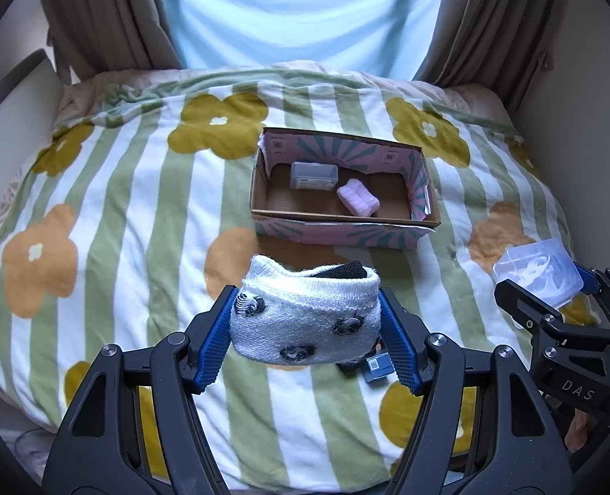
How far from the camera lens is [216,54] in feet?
2.47

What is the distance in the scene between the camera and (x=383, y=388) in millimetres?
354

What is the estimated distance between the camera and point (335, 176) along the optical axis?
0.47 metres

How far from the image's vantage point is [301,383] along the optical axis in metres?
0.36

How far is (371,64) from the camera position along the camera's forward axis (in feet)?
2.61

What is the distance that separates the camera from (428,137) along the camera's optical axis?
59.7 cm

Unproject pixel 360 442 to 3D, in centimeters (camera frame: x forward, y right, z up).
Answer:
(30.3, 8.8, -31.8)

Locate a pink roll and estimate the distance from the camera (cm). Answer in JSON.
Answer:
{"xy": [357, 197], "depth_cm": 47.2}

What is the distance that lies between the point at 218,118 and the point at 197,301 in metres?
0.47

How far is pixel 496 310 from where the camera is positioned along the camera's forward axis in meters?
0.41

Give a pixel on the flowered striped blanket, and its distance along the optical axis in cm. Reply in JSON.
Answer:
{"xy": [118, 222], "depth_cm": 43.8}

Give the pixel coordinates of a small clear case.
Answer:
[313, 175]

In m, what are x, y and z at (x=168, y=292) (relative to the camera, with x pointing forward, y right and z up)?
(0.402, -0.249, -0.085)

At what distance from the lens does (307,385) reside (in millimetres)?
356

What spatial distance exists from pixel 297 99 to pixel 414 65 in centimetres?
61.9

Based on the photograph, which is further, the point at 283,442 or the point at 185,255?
the point at 185,255

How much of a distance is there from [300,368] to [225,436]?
180 millimetres

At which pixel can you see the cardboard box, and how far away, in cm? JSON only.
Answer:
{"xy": [340, 232], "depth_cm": 42.3}

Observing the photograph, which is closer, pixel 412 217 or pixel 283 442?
pixel 283 442

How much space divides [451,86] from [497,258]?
2.562 ft

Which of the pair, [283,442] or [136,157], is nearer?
[283,442]
